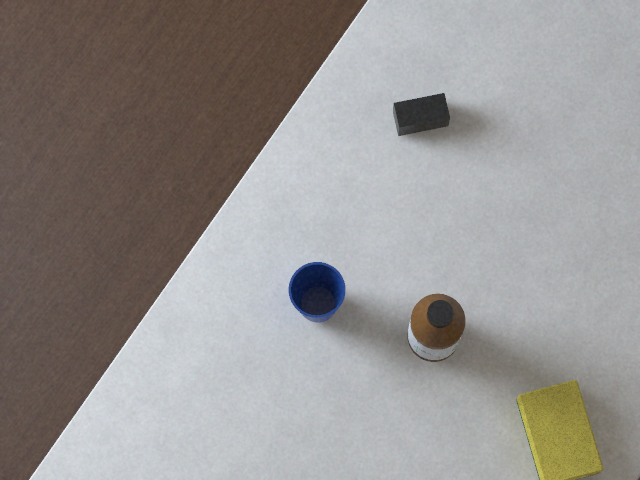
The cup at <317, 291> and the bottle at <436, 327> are 0.7 feet apart.
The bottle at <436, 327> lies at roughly 6.2 feet from the camera.
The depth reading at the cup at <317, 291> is 6.7 feet.
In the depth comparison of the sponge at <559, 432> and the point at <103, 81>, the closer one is the sponge at <559, 432>.
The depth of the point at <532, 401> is 6.5 feet.
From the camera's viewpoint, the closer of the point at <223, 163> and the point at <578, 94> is the point at <578, 94>.
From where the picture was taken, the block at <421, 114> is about 6.7 feet away.
